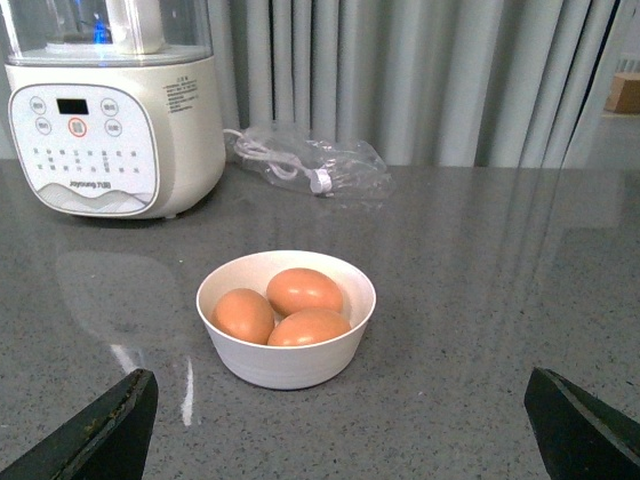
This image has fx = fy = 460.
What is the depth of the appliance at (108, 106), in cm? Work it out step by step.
True size ≈ 21.2 cm
Edges: (10, 115), (217, 97)
Apparent size = √((217 − 10)² + (115 − 97)²) = 208 px
Depth = focal length × true size / apparent size = 460 × 21.2 / 208 = 46.9 cm
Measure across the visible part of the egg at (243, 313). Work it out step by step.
True size ≈ 4.2 cm
Edges: (218, 302), (273, 327)
Apparent size = √((273 − 218)² + (327 − 302)²) = 60 px
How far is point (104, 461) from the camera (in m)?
0.077
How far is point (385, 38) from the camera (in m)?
0.641
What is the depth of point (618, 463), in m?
0.075
